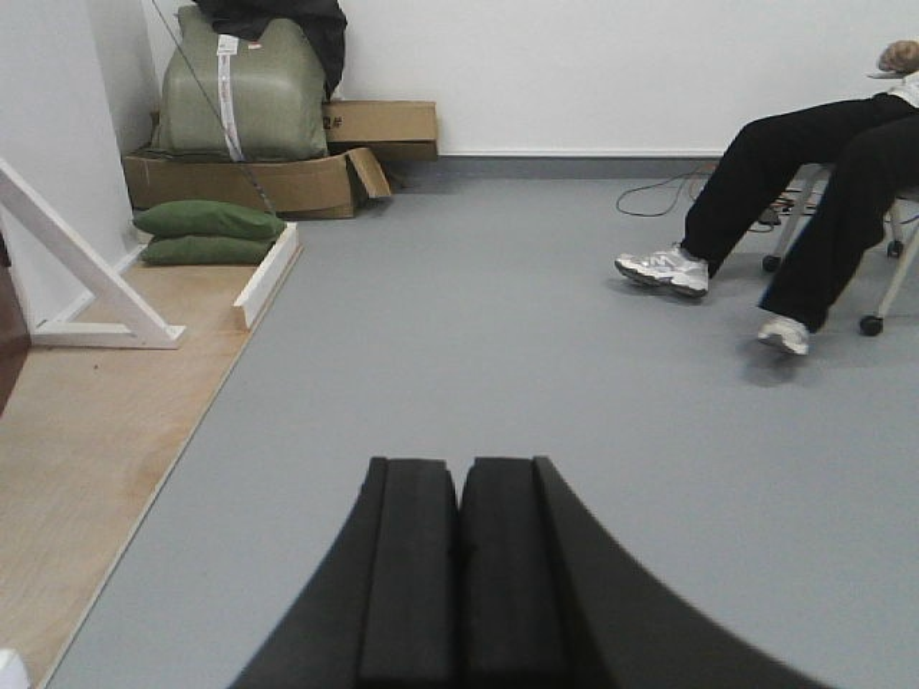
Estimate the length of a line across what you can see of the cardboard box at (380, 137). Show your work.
True span: about 24.0 cm
Edge pixels: (380, 101), (380, 160)
Span in the image = 160 - 101 = 59 px
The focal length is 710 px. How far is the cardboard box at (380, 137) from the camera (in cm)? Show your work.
Distance from the camera = focal length * true span / span in the image = 710 * 24.0 / 59 = 288.8 cm
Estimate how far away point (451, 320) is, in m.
2.117
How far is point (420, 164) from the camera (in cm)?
334.5
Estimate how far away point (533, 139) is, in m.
3.264
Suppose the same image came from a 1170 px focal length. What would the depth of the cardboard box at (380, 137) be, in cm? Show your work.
Distance from the camera = focal length * true span / span in the image = 1170 * 24.0 / 59 = 475.9 cm
